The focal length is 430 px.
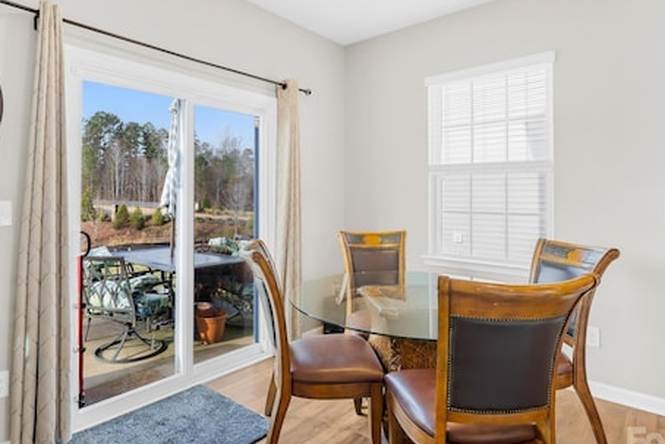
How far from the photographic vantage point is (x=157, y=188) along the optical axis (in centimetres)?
285

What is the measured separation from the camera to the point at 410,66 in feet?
12.4

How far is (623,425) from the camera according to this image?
2.67 m

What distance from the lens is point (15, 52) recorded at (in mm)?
2052

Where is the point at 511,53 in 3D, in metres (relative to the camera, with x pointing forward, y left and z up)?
(3.26, -1.34, 1.27)

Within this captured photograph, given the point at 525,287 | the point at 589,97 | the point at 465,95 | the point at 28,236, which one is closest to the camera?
the point at 525,287

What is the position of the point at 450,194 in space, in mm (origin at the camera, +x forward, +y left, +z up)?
(3671, -981, 242)

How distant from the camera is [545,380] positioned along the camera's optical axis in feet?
5.04

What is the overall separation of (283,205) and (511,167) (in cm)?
180

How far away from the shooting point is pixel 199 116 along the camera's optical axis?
10.0ft

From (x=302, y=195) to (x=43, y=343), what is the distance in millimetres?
2257

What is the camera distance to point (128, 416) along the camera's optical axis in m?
2.58

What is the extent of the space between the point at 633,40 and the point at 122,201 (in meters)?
3.42

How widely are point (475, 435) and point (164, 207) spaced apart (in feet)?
7.49

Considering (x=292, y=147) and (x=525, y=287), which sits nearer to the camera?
(x=525, y=287)

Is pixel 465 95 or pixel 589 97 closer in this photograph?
pixel 589 97

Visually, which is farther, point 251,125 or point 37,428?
point 251,125

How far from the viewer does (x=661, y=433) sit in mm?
2603

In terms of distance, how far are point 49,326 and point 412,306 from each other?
1.86 m

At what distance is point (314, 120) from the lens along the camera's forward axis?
154 inches

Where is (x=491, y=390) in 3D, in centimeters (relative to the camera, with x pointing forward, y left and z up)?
(148, -52, -55)

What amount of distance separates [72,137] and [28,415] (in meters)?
1.46

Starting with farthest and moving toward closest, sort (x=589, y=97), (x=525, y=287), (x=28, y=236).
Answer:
(x=589, y=97) > (x=28, y=236) > (x=525, y=287)
